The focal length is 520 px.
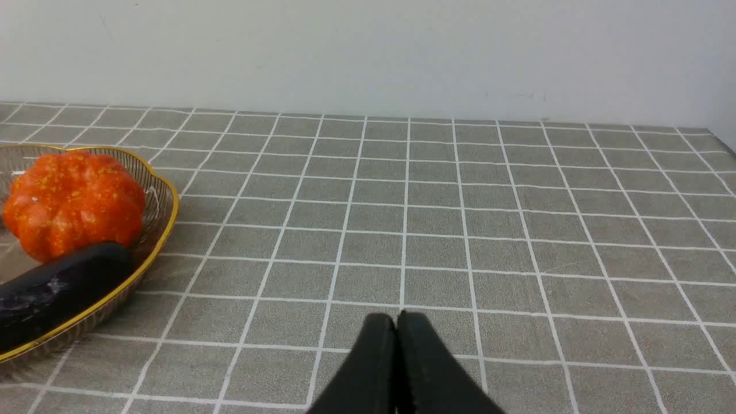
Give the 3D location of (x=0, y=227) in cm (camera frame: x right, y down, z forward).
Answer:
(-26.1, 0.8, 36.1)

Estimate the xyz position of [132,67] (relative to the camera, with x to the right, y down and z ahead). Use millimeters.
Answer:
(-251, -152, 533)

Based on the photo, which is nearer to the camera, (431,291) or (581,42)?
(431,291)

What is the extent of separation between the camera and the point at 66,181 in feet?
1.024

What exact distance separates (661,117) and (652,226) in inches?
7.82

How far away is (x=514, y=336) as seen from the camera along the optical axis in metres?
0.305

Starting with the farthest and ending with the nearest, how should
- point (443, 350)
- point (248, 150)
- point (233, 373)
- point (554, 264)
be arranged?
point (248, 150), point (554, 264), point (233, 373), point (443, 350)

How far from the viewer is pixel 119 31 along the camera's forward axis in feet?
1.667

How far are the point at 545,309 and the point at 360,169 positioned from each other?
20.3 centimetres

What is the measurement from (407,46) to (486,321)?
297 millimetres

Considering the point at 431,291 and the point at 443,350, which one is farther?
the point at 431,291

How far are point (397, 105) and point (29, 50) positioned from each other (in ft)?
1.236

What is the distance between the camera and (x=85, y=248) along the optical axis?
29.2 centimetres

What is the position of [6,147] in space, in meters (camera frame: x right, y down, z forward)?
(-0.272, -0.050, 0.381)

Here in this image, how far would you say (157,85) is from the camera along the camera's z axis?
21.43 inches

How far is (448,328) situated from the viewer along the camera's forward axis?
0.307m

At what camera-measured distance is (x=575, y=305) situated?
0.326 m

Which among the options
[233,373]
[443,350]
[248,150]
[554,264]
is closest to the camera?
[443,350]

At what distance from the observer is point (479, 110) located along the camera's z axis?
0.543 m

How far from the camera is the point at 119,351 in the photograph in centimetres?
28.9

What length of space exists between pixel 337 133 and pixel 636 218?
0.270 m

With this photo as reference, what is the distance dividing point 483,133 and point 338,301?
0.838 feet
